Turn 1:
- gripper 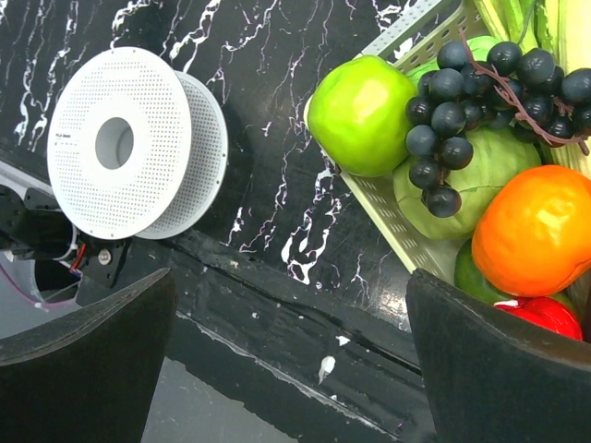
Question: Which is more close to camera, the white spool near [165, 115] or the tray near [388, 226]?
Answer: the tray

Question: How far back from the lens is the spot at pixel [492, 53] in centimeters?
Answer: approximately 22.1 cm

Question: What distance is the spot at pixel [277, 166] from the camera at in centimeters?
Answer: approximately 41.3 cm

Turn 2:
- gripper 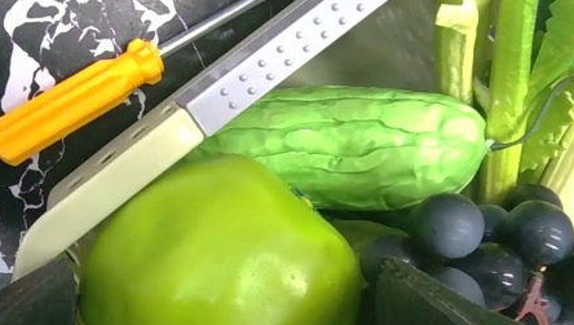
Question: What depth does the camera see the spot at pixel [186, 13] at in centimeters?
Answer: approximately 22.0 cm

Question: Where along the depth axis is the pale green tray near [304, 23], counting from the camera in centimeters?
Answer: approximately 15.2 cm

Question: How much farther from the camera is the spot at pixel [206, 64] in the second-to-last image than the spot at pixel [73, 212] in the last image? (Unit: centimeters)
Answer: 31.3 cm

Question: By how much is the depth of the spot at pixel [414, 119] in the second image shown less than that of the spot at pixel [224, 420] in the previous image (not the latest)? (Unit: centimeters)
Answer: 25.4 cm

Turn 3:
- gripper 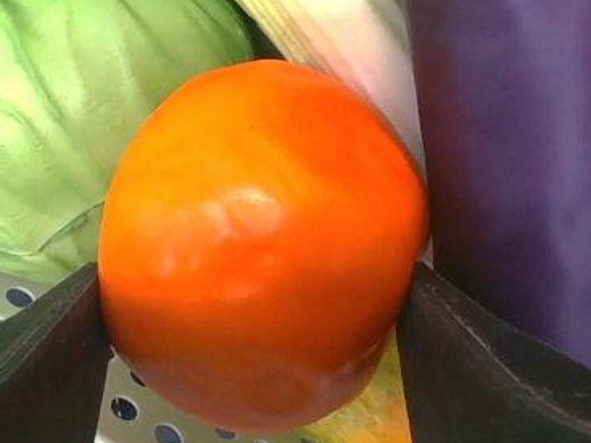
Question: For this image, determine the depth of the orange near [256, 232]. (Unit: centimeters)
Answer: approximately 11.7 cm

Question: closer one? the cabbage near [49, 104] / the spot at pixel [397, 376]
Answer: the cabbage near [49, 104]

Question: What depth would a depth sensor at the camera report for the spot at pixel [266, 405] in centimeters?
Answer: approximately 13.3 cm

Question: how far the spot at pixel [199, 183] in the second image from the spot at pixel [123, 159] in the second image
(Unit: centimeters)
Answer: approximately 2.1 cm

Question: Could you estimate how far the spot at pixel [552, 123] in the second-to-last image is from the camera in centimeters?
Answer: approximately 18.3 cm

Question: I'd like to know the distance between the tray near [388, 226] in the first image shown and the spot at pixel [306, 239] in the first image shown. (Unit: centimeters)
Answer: approximately 11.9 cm

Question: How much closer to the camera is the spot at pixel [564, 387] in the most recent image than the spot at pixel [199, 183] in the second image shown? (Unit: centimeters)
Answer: 5.1 cm

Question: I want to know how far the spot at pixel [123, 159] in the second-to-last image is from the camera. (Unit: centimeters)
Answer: approximately 14.0 cm

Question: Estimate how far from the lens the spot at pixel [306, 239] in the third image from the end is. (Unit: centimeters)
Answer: approximately 39.8 cm

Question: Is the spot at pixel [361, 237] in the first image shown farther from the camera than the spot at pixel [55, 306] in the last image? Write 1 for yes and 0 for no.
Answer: 1

